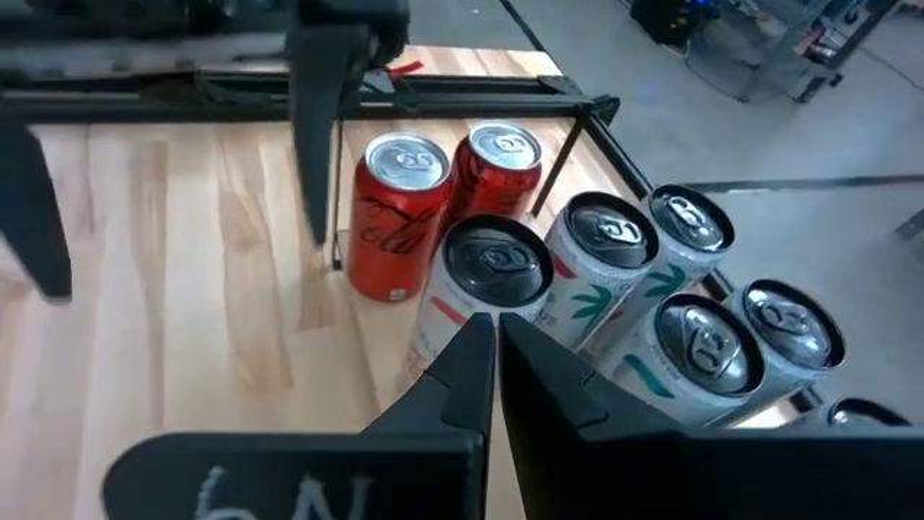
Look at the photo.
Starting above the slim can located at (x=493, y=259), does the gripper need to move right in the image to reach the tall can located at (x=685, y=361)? yes
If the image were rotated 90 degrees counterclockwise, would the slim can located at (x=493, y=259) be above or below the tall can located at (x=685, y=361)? below
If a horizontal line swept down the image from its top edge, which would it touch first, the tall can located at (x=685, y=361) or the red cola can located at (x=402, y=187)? the red cola can
